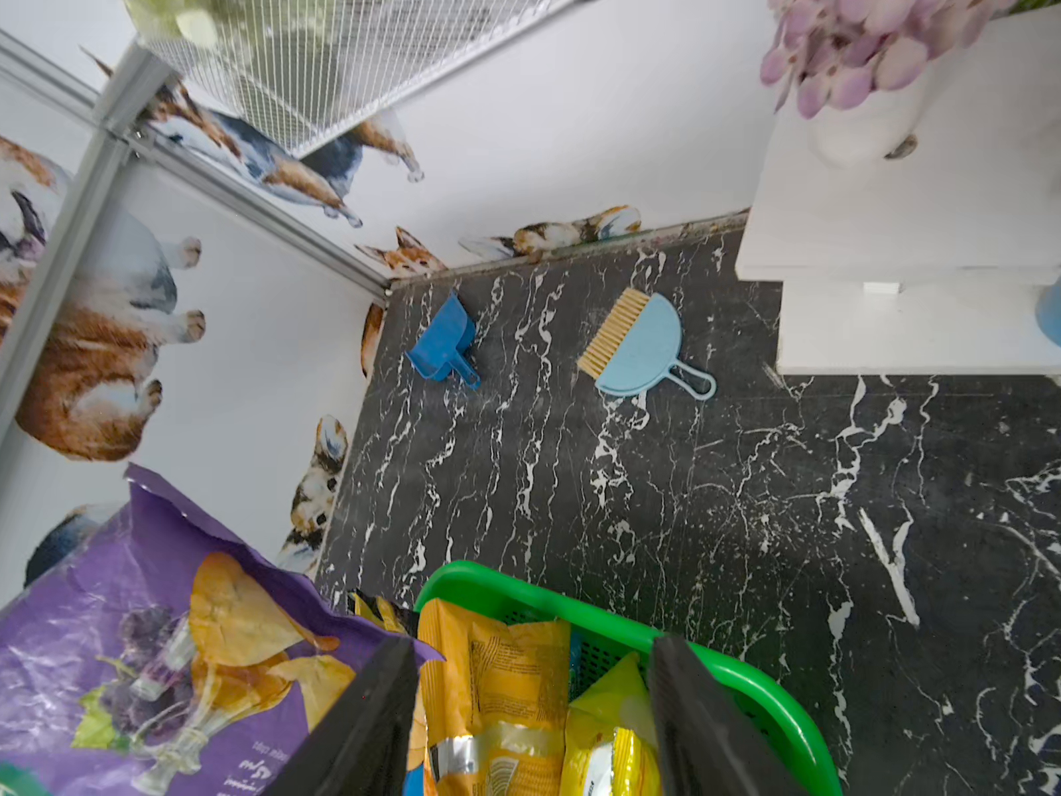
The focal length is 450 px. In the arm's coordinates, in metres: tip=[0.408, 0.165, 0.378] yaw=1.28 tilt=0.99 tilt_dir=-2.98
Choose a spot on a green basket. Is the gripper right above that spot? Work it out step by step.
Green basket: pixel (466, 584)
Where the gripper would land: (777, 617)
Error right in the image ≈ -0.288 m
Error up in the image ≈ 0.024 m
Image right, in the arm's axes = (cos(yaw), sin(yaw)) = (cos(1.28), sin(1.28)) = (0.287, 0.958)
Image up, in the arm's axes = (-sin(yaw), cos(yaw)) = (-0.958, 0.287)
Move = error right · image right + error up · image up = -0.288 · (0.287, 0.958) + 0.024 · (-0.958, 0.287) = (-0.106, -0.269) m
Goal = tip + move = (0.408, 0.165) + (-0.106, -0.269) = (0.302, -0.104) m
Distance to move = √((-0.106)² + (-0.269)²) = 0.289 m
Lined up (within 0.02 m)? 0.289 ≥ 0.02, so no
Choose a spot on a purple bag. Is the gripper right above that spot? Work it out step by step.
Purple bag: pixel (112, 686)
Where the gripper would land: (777, 617)
Error right in the image ≈ -0.179 m
Error up in the image ≈ -0.019 m
Image right, in the arm's axes = (cos(yaw), sin(yaw)) = (cos(1.28), sin(1.28)) = (0.287, 0.958)
Image up, in the arm's axes = (-sin(yaw), cos(yaw)) = (-0.958, 0.287)
Move = error right · image right + error up · image up = -0.179 · (0.287, 0.958) + (-0.019) · (-0.958, 0.287) = (-0.033, -0.177) m
Goal = tip + move = (0.408, 0.165) + (-0.033, -0.177) = (0.375, -0.012) m
Distance to move = √((-0.033)² + (-0.177)²) = 0.180 m
Lined up (within 0.02 m)? 0.180 ≥ 0.02, so no
